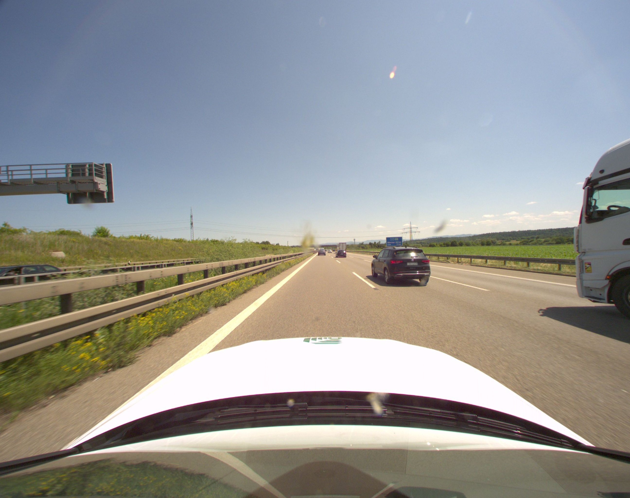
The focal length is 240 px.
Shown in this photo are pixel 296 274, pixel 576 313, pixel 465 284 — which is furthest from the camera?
pixel 296 274

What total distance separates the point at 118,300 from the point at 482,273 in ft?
52.1

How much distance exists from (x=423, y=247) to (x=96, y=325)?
8.97 m

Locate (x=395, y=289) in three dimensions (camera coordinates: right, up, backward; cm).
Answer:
(276, -152, -857)

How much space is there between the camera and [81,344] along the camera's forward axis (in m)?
2.96

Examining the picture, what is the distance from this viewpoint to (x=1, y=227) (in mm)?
26542

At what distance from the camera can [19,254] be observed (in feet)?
76.6

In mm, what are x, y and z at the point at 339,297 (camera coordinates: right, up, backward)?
(633, -1543, -7334)

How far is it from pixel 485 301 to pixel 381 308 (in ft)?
10.2

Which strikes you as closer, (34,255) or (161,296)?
(161,296)

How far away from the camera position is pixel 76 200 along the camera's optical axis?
17.8 meters

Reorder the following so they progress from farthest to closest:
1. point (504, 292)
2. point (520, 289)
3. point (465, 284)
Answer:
point (465, 284) > point (520, 289) > point (504, 292)

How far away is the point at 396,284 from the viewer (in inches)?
343

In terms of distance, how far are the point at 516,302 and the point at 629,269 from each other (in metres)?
2.11

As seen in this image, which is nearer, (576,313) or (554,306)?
(576,313)

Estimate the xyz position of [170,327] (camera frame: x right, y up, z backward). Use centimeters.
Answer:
(-274, -145, -434)

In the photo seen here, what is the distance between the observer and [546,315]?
5.17 meters

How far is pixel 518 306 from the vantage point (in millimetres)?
5962

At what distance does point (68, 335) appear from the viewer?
3.01 meters

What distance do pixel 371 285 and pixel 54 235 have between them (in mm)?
40389

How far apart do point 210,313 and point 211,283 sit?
1390 millimetres

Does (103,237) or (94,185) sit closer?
(94,185)

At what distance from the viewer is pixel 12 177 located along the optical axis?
56.2 feet
